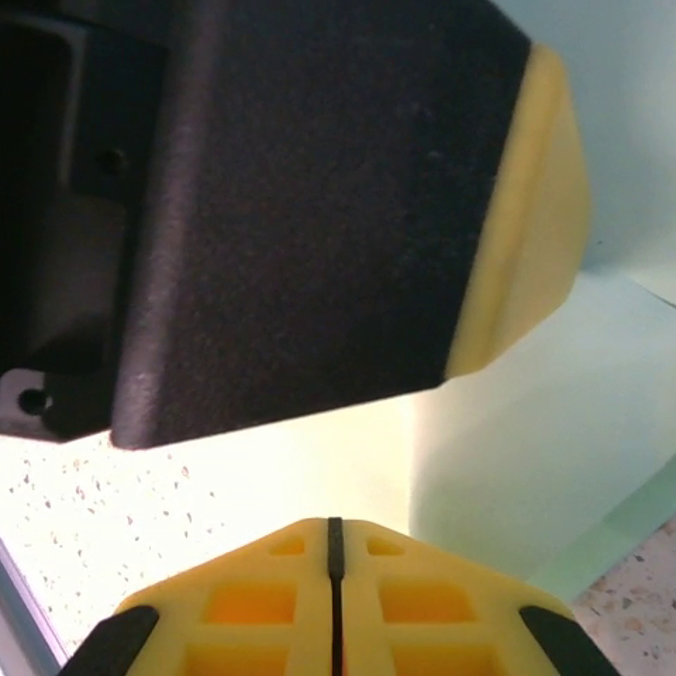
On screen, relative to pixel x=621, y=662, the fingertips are higher.
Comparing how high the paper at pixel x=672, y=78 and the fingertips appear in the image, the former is higher.
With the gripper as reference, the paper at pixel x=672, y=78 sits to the right.
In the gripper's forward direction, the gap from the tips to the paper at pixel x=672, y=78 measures 34 mm.
